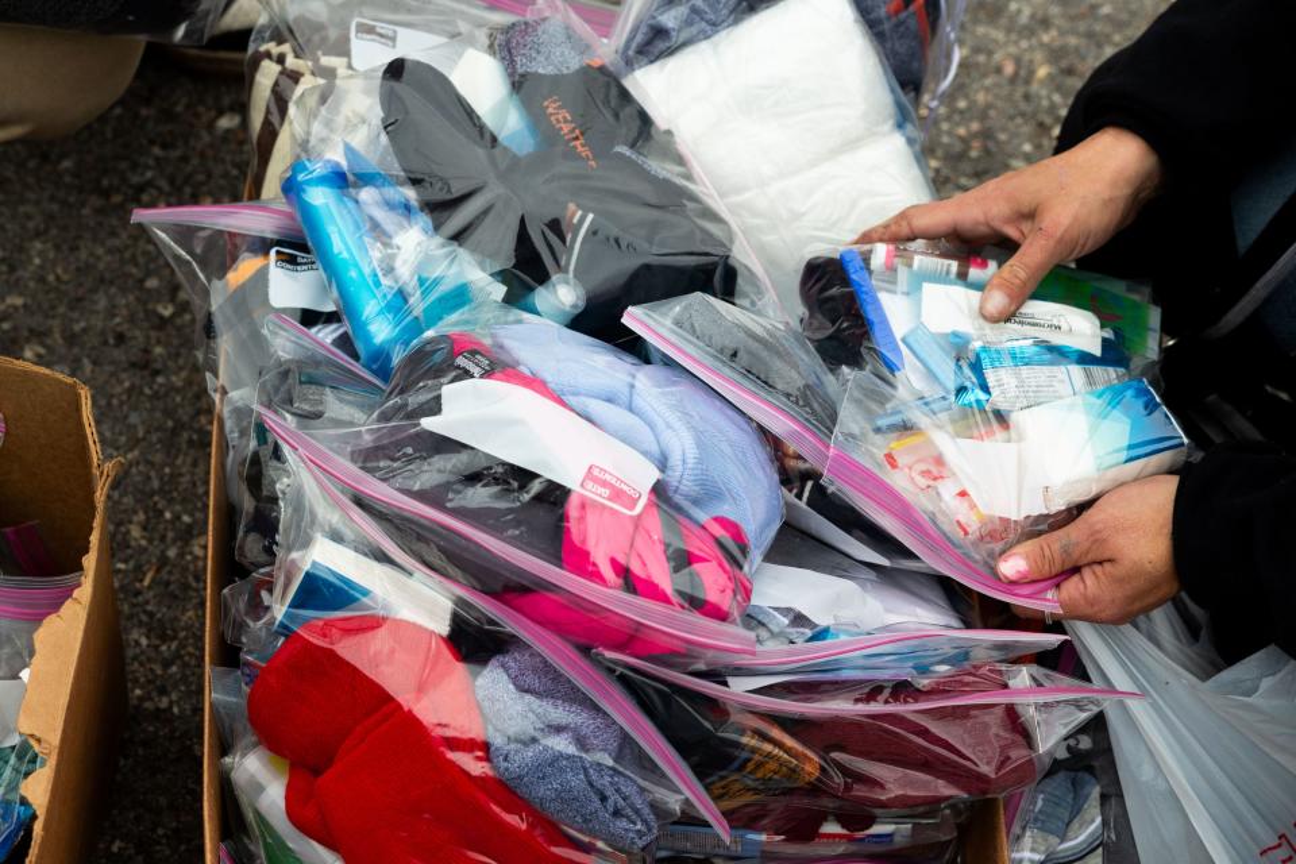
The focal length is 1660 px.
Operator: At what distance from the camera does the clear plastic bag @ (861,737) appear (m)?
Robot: Roughly 0.891 m
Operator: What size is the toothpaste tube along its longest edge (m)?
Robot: Roughly 0.105 m
